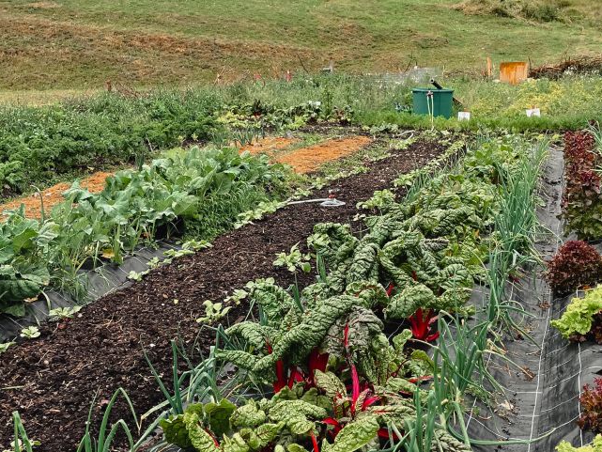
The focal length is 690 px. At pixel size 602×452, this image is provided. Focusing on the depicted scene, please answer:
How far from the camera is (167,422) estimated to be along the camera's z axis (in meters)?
2.80

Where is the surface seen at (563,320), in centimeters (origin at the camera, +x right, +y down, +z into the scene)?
(154, 56, 405)

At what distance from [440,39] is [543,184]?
94.8 ft

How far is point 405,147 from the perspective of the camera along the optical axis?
11611mm

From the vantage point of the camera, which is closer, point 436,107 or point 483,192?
point 483,192

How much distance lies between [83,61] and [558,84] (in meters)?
18.3

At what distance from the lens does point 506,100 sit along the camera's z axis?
1715cm

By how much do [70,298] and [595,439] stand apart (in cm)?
376

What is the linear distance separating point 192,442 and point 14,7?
35.8 meters

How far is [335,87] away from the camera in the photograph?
687 inches

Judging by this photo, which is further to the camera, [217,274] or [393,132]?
[393,132]

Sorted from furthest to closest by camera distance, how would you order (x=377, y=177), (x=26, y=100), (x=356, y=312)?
(x=26, y=100)
(x=377, y=177)
(x=356, y=312)

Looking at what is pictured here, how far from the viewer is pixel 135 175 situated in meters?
6.77

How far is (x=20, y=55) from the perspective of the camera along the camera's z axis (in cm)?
2739

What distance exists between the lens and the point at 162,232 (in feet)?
21.8

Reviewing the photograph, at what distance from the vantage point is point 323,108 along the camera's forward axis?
50.7 ft

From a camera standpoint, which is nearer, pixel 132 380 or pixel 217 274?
pixel 132 380

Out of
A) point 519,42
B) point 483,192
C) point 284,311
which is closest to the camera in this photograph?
point 284,311

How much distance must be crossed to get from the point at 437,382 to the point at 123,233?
158 inches

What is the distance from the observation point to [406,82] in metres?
18.2

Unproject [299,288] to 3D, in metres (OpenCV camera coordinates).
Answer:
(-0.01, 0.48, 5.36)

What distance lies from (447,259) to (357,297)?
1142 millimetres

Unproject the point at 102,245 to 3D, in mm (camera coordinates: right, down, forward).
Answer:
(-1625, 162, 5717)
